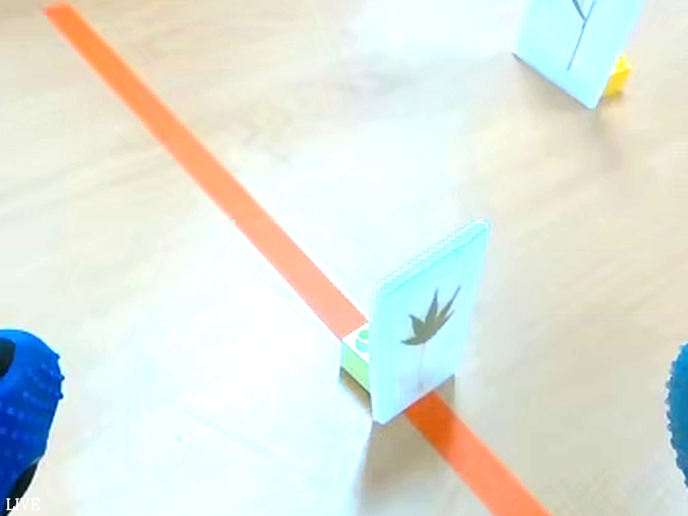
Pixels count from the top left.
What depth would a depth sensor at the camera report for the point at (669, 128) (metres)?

0.519

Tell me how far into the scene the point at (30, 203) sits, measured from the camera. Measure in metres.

0.418

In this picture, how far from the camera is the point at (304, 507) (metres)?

0.314

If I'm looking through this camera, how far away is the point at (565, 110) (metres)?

0.522

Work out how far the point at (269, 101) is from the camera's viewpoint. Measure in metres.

0.499

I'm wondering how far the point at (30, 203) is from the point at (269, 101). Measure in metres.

0.163

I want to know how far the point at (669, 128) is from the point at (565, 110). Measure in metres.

0.068

